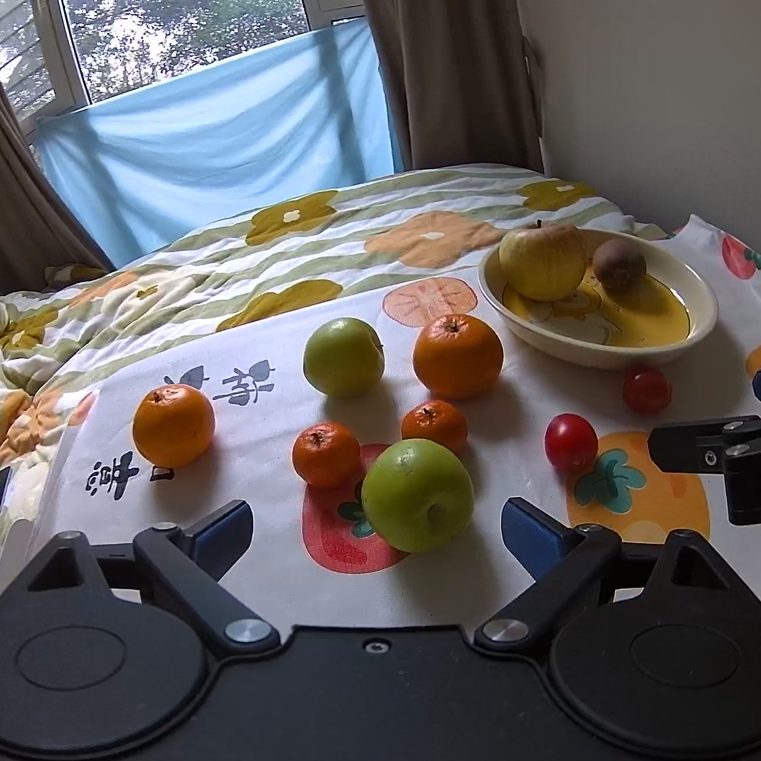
Query: Is the kiwi or the green apple @ x=418, y=497 the nearer one? Reply in plain English.
Result: The green apple is closest.
Query: What width must the gripper clear to close on the green apple @ x=418, y=497 (centimeters)? Reply in plain English.
Result: Just about 4.9cm.
